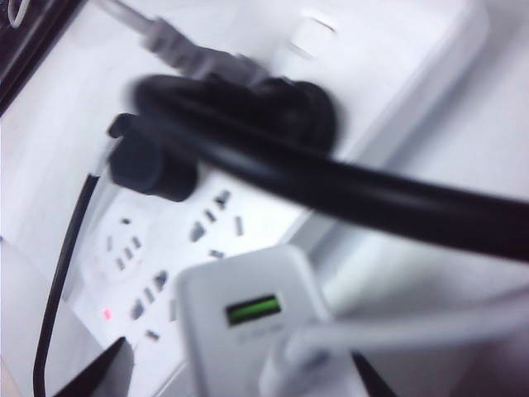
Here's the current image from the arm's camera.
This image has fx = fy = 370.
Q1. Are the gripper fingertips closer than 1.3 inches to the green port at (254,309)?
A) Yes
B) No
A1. A) Yes

